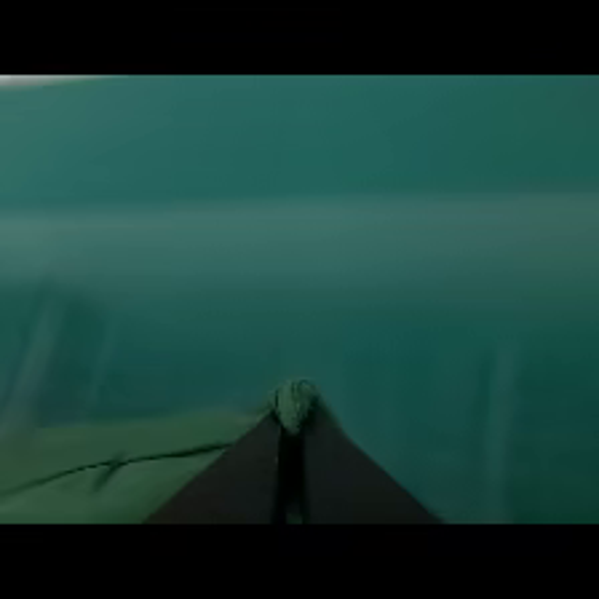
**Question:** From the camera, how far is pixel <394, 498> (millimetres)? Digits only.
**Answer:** 113

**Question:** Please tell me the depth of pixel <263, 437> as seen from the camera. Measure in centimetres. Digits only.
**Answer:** 14.4

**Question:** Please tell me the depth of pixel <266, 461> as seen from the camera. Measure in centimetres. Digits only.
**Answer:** 13.0

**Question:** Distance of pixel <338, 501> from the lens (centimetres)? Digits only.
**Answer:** 11.2

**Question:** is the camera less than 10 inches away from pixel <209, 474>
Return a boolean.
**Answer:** true

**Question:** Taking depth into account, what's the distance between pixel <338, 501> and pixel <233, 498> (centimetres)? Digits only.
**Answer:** 1.9

